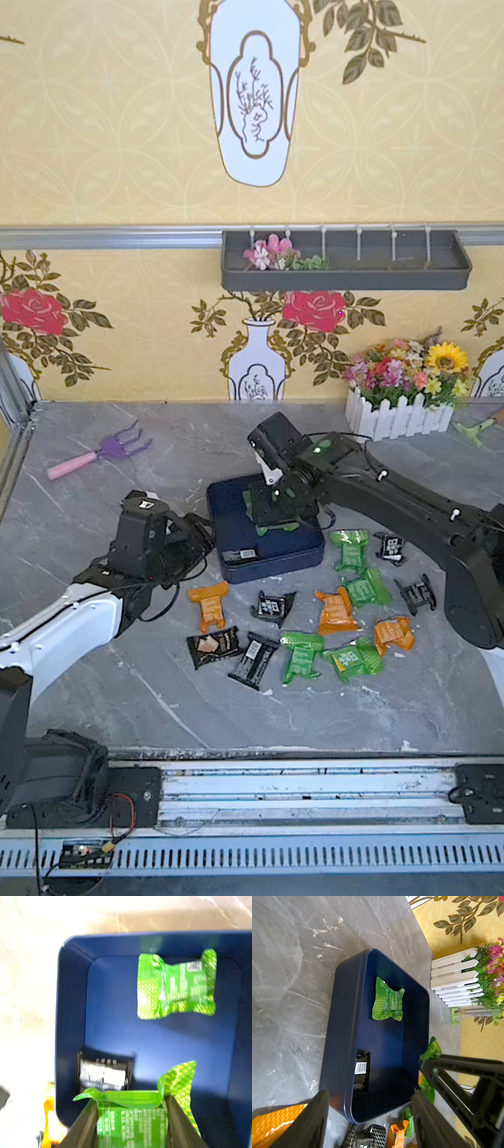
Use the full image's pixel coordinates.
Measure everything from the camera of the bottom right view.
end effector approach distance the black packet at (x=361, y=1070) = 8.7 centimeters
